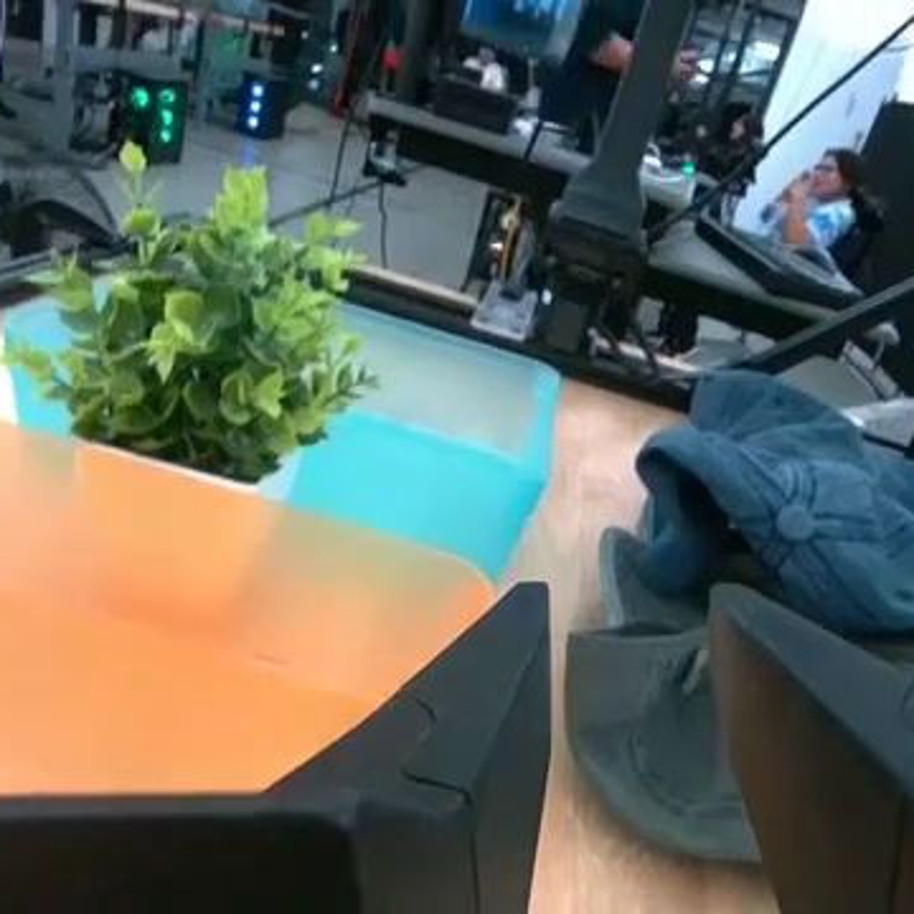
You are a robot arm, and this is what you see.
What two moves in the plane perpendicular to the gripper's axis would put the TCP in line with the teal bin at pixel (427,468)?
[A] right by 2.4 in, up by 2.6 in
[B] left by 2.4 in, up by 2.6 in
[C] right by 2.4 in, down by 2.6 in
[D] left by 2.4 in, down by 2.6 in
D
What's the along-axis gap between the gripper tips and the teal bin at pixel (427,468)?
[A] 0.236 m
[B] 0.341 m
A
